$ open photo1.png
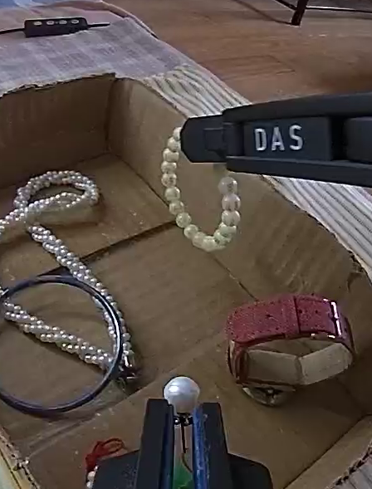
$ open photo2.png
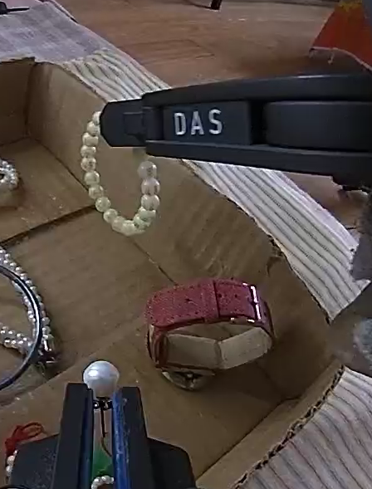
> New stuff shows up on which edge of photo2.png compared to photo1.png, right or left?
right
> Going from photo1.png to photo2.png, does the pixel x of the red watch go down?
yes
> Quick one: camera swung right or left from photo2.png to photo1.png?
left
